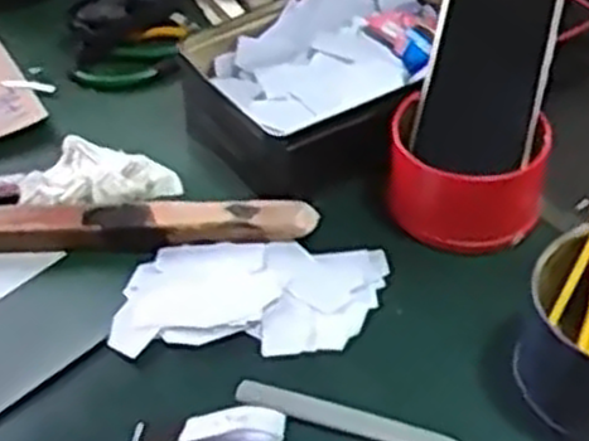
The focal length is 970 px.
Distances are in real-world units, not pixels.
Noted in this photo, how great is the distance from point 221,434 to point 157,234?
160 mm

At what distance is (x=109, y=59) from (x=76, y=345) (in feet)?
0.99

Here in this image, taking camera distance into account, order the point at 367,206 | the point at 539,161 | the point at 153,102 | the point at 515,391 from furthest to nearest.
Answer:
the point at 153,102
the point at 367,206
the point at 539,161
the point at 515,391

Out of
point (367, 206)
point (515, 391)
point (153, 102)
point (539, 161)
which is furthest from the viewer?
point (153, 102)

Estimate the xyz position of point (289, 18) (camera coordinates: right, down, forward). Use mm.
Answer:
(-4, -157, 743)

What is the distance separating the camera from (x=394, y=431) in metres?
0.54

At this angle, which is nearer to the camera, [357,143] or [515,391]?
[515,391]

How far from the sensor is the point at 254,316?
1.965 feet

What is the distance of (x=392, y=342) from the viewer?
1.932 feet

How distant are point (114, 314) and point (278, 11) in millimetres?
275

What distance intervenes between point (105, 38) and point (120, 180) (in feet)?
0.64

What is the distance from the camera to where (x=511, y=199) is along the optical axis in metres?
0.64

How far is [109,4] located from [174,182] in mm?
220

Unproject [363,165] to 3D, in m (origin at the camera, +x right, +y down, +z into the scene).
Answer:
(0.048, -0.038, 0.671)

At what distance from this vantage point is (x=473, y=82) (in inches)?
25.62

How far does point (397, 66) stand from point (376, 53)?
0.069ft

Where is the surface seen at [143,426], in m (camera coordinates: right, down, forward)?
(-0.085, 0.116, 0.553)

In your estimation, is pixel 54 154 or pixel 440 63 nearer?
pixel 440 63

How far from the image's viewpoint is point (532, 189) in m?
0.64

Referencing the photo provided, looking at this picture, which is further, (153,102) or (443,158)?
(153,102)

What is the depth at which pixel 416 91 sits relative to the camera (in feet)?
2.16

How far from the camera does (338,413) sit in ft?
1.80

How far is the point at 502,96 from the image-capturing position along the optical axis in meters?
0.64
